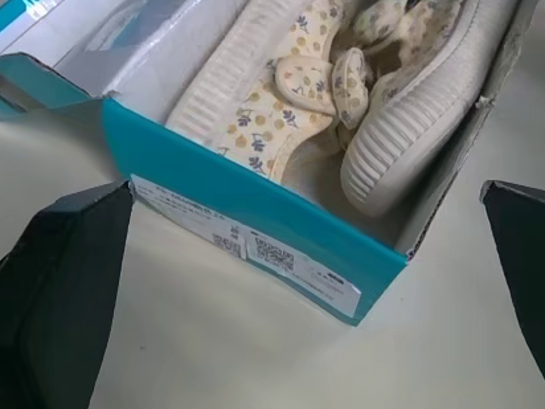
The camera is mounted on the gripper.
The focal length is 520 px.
Estimate the real-world distance between point (384, 154) and point (261, 335). (in cm) A rough figure will do.
Answer: 10cm
How far are point (73, 269) and point (311, 375) from each other, in cm? A rough figure will do.
Answer: 17cm
Order point (384, 154) and point (73, 269) by distance to the camera: which is closest?
Answer: point (73, 269)
At what distance from the camera does point (156, 230) appear, in cm? A rough figure will do.
Answer: 26cm
what is distance of point (261, 335) to the camera
(in cm) A rough figure will do.
Answer: 24cm
More than 15cm between the camera and point (311, 375)?
Answer: yes
camera to point (425, 84) longer than camera to point (68, 238)?
Answer: yes
